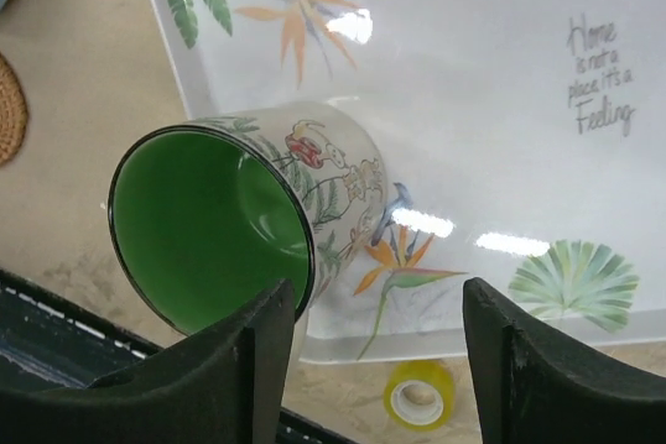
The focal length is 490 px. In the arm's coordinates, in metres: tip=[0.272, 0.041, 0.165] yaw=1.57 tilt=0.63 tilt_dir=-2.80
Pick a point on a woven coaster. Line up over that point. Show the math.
Woven coaster: pixel (0, 98)
Spot straight below the gripper: (441, 189)
Error right in the image ≈ -0.318 m
Error up in the image ≈ 0.054 m
Image right, in the arm's axes = (cos(yaw), sin(yaw)) = (cos(1.57), sin(1.57)) = (0.001, 1.000)
Image up, in the arm's axes = (-sin(yaw), cos(yaw)) = (-1.000, 0.001)
Move = error right × image right + error up × image up = -0.318 × (0.001, 1.000) + 0.054 × (-1.000, 0.001) = (-0.054, -0.318) m
Target = tip + move = (0.272, 0.041) + (-0.054, -0.318) = (0.218, -0.277) m
Length of the move = √((-0.054)² + (-0.318)²) = 0.323 m
Lined up to begin with (within 0.02 m)? 0.323 ≥ 0.02, so no
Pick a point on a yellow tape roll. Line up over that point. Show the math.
Yellow tape roll: pixel (419, 392)
Spot straight below the gripper: (441, 189)
Error right in the image ≈ -0.013 m
Error up in the image ≈ -0.147 m
Image right, in the arm's axes = (cos(yaw), sin(yaw)) = (cos(1.57), sin(1.57)) = (0.001, 1.000)
Image up, in the arm's axes = (-sin(yaw), cos(yaw)) = (-1.000, 0.001)
Move = error right × image right + error up × image up = -0.013 × (0.001, 1.000) + (-0.147) × (-1.000, 0.001) = (0.147, -0.013) m
Target = tip + move = (0.272, 0.041) + (0.147, -0.013) = (0.419, 0.028) m
Length of the move = √(0.147² + (-0.013)²) = 0.148 m
Lined up to begin with (within 0.02 m)? 0.148 ≥ 0.02, so no
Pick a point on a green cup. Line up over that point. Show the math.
Green cup: pixel (229, 204)
Spot straight below the gripper: (441, 189)
Error right in the image ≈ -0.127 m
Error up in the image ≈ -0.010 m
Image right, in the arm's axes = (cos(yaw), sin(yaw)) = (cos(1.57), sin(1.57)) = (0.001, 1.000)
Image up, in the arm's axes = (-sin(yaw), cos(yaw)) = (-1.000, 0.001)
Move = error right × image right + error up × image up = -0.127 × (0.001, 1.000) + (-0.010) × (-1.000, 0.001) = (0.010, -0.127) m
Target = tip + move = (0.272, 0.041) + (0.010, -0.127) = (0.282, -0.086) m
Length of the move = √(0.010² + (-0.127)²) = 0.127 m
Lined up to begin with (within 0.02 m)? 0.127 ≥ 0.02, so no
